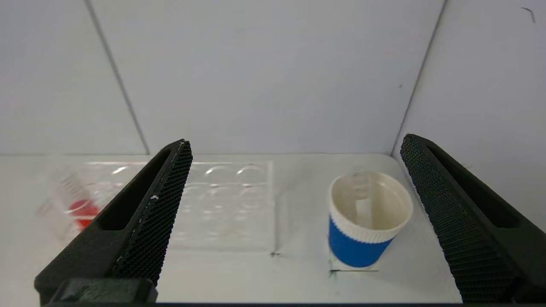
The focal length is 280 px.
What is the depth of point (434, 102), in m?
0.342
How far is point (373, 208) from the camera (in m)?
0.283
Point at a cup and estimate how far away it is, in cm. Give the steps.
Location: (370, 198)
Endpoints: (369, 265), (371, 172)
Size in pixels = sqrt((371 - 369)^2 + (265 - 172)^2) = 93 px
Actual size: about 9.8 cm
Depth = focal length * actual size / size in pixels = 280 * 9.8 / 93 = 29.5 cm
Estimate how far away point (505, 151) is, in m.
0.237
